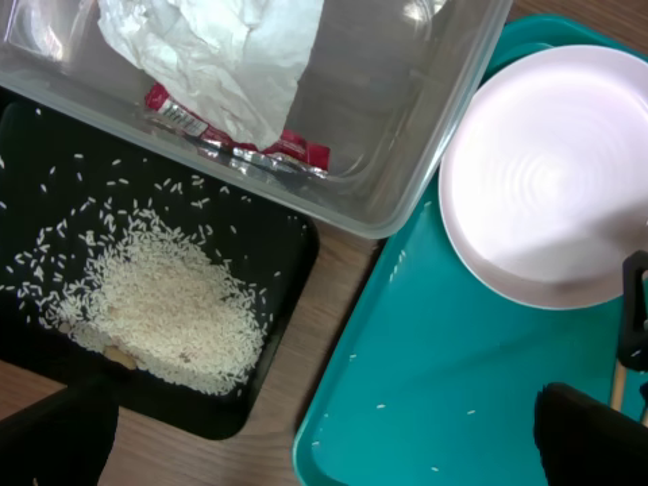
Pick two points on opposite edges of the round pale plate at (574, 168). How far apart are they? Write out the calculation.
Real span ≈ 18.7 cm
Edge pixels: (512, 299), (633, 57)
Span in the image = √((633 - 512)² + (299 - 57)²) = 271 px
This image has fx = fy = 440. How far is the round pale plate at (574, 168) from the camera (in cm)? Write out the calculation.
Depth = focal length · real span / span in the image = 440 · 18.7 / 271 = 30.4 cm
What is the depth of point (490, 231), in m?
0.333
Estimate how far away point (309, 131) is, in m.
0.326
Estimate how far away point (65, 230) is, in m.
0.339
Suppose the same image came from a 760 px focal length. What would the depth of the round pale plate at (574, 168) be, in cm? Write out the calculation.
Depth = focal length · real span / span in the image = 760 · 18.7 / 271 = 52.4 cm
